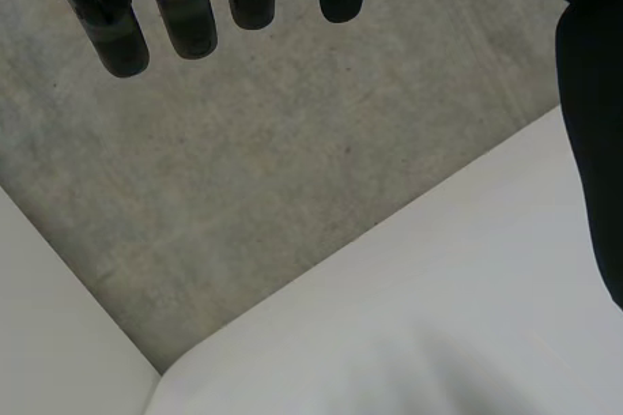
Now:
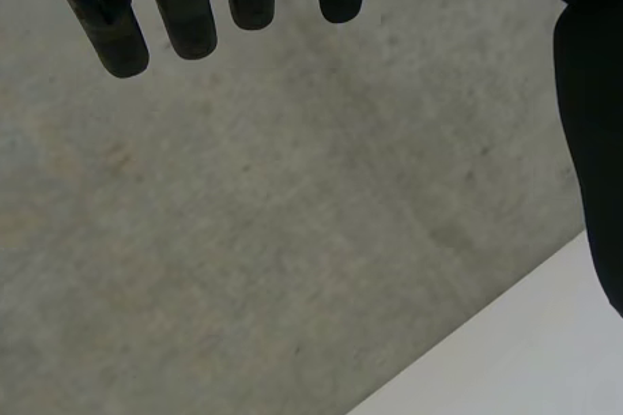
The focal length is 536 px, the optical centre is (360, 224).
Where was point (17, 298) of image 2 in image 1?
[74, 83]
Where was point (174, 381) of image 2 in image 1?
[228, 174]
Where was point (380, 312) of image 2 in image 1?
[430, 117]
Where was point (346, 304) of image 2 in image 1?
[397, 106]
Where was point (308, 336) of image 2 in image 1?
[357, 137]
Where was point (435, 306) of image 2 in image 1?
[487, 115]
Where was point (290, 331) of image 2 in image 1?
[340, 131]
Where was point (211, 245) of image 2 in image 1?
[262, 37]
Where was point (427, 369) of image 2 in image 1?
[476, 173]
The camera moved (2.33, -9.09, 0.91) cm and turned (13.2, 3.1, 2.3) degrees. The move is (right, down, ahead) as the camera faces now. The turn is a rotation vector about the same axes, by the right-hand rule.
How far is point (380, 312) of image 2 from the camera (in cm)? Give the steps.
Match in image 1: (430, 117)
Lens distortion: small
Without the rotation = (430, 117) rotated by (-13.2, -3.1, -2.3) degrees = (398, 240)
Shift in y = 240 - 312 = -72 px
Pixels from centre = 240 - 224 = 16 px
Depth = (focal length · move down - pixels from centre · move ahead) / shift = (536 · (-9.09) - 16 · 0.91) / (-72) = (-4872.24 - 14.56) / (-72) = -4886.8 / (-72) = 67.9 cm
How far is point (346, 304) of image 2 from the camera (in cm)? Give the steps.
Match in image 1: (397, 106)
Lens distortion: small
Without the rotation = (397, 106) rotated by (-13.2, -3.1, -2.3) degrees = (365, 231)
Shift in y = 231 - 304 = -73 px
Pixels from centre = 231 - 224 = 7 px
Depth = (focal length · move down - pixels from centre · move ahead) / shift = (536 · (-9.09) - 7 · 0.91) / (-73) = (-4872.24 - 6.37) / (-73) = -4878.61 / (-73) = 66.8 cm
